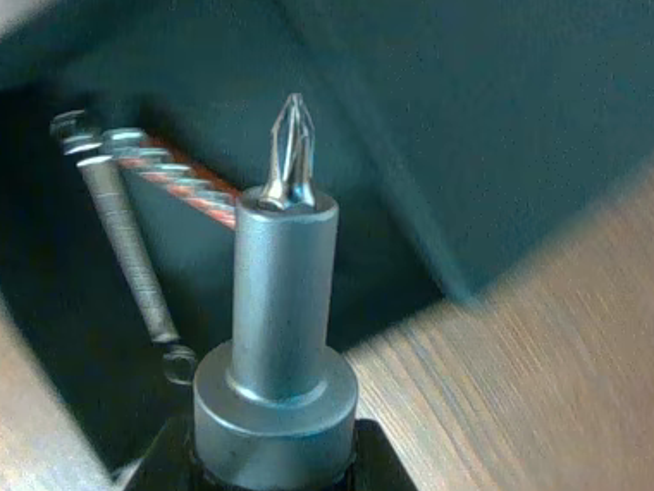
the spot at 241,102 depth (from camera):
0.300 metres.
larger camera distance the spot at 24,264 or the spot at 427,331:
The spot at 427,331.
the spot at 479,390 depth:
0.335 metres.
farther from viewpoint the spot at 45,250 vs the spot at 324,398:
The spot at 45,250.
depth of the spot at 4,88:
0.275 metres.
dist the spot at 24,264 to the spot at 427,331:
0.223 metres.
